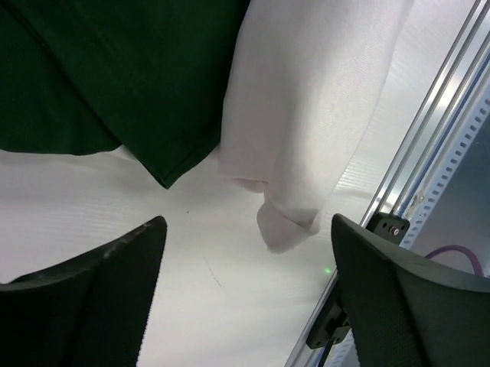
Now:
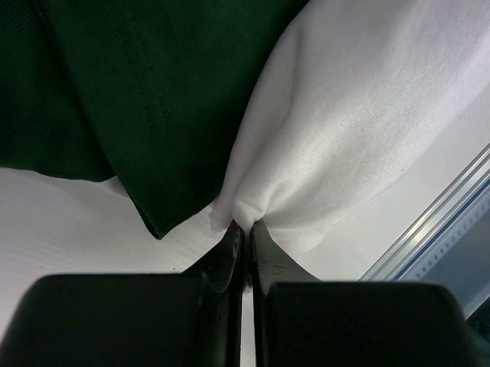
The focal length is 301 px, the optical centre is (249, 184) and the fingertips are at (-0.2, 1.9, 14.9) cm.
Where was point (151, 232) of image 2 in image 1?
[160, 183]
